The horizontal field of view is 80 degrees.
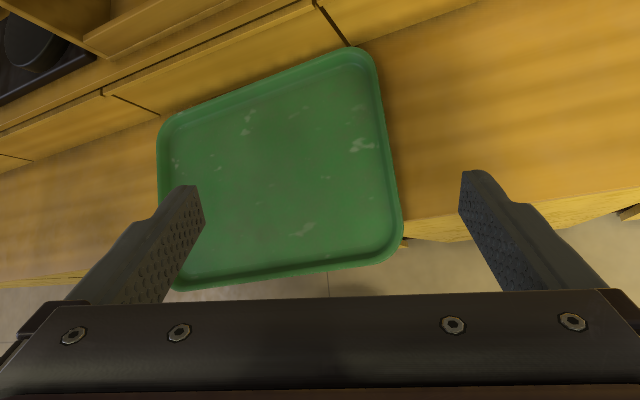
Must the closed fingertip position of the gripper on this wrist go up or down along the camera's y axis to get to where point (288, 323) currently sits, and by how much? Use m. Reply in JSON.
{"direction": "down", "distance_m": 0.024}

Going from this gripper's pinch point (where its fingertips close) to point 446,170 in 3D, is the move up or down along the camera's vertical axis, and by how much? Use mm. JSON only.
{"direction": "up", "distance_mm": 38}

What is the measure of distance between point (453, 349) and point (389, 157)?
1.493 feet

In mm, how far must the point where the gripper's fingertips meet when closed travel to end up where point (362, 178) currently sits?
380

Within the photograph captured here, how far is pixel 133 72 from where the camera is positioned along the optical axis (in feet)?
2.01

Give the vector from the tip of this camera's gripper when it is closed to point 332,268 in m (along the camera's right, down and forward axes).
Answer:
(0.014, 0.094, 0.355)

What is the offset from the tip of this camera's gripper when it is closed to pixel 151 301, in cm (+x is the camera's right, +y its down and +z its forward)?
(-5.7, 3.3, -4.4)

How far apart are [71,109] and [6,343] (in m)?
2.18

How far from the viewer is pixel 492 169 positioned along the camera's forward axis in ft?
1.54

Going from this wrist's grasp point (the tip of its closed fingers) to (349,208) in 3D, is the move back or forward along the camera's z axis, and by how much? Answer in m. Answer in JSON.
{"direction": "forward", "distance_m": 0.376}

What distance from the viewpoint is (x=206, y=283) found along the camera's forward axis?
61.1 centimetres

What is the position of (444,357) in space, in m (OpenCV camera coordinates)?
(0.020, 0.026, 0.062)

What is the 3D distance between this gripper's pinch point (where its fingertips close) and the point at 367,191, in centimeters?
37.4

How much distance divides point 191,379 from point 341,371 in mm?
25

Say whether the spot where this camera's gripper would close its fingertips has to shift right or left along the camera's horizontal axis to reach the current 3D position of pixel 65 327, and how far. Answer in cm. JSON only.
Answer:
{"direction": "left", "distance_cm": 5.4}

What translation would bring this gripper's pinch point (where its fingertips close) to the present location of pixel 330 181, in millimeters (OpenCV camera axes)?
(12, -26, 395)

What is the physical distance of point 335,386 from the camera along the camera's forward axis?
0.06 m

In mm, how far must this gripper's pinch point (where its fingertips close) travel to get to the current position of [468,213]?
57

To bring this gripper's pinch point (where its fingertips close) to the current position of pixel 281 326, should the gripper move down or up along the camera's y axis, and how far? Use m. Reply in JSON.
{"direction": "down", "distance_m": 0.024}

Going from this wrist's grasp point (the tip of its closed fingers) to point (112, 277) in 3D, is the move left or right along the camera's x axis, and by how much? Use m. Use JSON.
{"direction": "left", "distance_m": 0.062}
